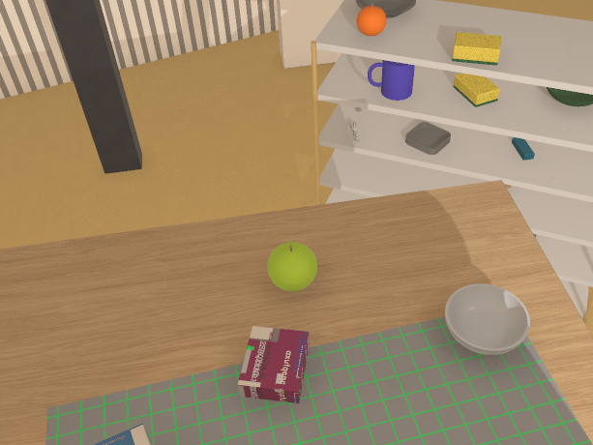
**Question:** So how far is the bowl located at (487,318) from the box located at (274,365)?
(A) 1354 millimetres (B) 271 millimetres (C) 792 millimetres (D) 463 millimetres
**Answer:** B

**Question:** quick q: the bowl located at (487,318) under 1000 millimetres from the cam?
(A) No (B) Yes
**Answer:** B

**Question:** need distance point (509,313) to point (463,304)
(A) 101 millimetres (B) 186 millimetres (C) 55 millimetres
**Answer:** C

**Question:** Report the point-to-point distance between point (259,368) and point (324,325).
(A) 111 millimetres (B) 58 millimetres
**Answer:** A

